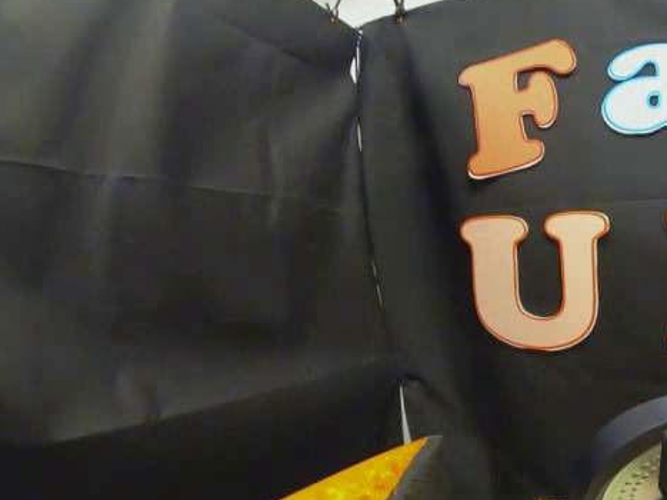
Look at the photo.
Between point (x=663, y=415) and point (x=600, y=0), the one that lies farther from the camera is point (x=600, y=0).
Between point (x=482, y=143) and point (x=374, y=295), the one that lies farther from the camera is point (x=374, y=295).
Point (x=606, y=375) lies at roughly 73 cm from the camera.
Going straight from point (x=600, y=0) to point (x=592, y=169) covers 46 cm.
